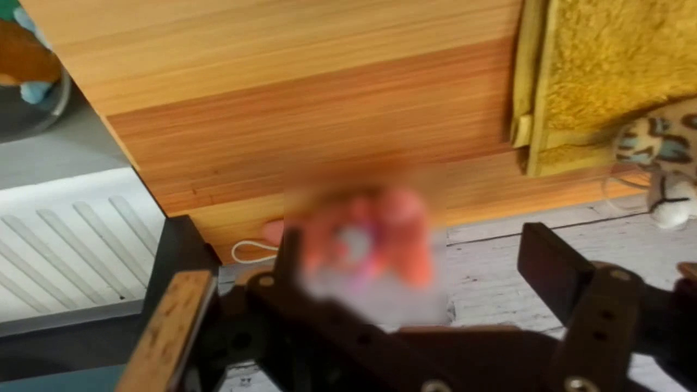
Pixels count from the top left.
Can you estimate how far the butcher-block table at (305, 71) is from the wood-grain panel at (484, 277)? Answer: 13.4 cm
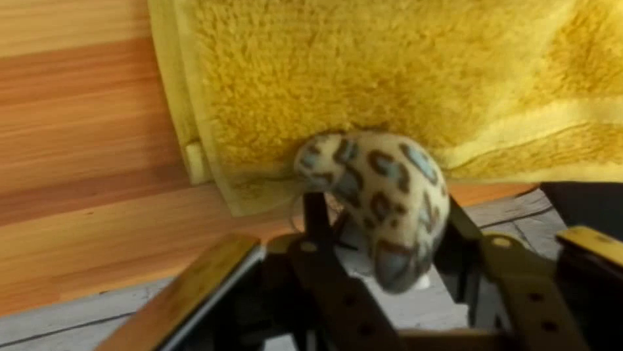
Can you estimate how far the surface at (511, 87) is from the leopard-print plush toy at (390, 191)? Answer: 4.9 cm
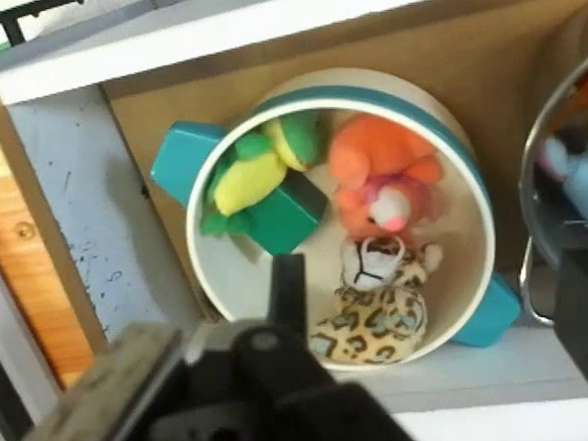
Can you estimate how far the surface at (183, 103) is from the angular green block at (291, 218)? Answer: 7.6 cm
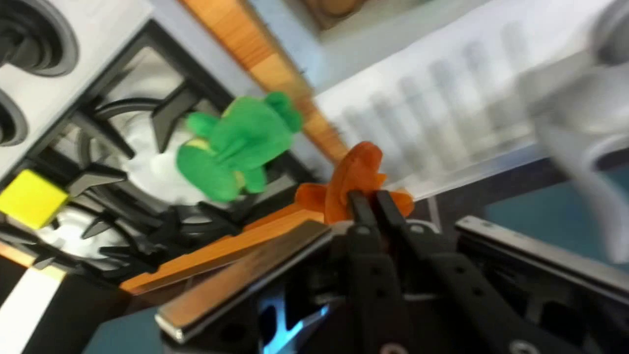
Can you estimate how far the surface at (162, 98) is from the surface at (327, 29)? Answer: 13.8 cm
